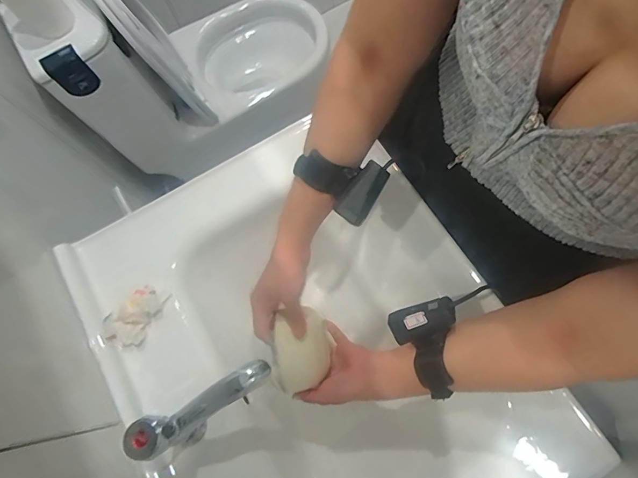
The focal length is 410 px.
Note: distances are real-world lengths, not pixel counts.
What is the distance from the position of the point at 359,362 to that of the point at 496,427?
0.621 ft

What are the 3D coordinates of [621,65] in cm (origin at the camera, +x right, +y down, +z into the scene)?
(16.0, -9.2, 20.3)

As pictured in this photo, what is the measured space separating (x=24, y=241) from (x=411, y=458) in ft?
3.683

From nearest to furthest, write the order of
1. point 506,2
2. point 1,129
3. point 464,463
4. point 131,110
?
point 506,2
point 464,463
point 1,129
point 131,110

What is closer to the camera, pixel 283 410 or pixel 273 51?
pixel 283 410

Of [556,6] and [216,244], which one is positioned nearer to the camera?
[556,6]

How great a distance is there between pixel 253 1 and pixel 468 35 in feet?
4.030

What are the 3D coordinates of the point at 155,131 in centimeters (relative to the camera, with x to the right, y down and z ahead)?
(-40.1, -26.7, 106.9)

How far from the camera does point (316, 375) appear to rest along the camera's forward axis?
52.1 cm

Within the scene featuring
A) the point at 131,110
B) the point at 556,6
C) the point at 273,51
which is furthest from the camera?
the point at 273,51

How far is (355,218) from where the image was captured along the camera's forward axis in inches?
17.88

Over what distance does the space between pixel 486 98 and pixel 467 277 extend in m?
0.315

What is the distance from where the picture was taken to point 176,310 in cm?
57.9

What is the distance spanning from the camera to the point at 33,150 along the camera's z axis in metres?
0.934

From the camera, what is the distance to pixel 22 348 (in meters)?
0.563

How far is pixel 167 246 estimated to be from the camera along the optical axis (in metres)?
0.597

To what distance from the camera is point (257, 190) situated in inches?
24.88

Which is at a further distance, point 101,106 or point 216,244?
point 101,106

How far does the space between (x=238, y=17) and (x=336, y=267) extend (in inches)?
39.10

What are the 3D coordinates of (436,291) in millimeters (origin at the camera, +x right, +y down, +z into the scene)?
(159, 72, 543)

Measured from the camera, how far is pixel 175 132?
1.105m

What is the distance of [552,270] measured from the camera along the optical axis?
0.412 metres

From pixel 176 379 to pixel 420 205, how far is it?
1.295 feet
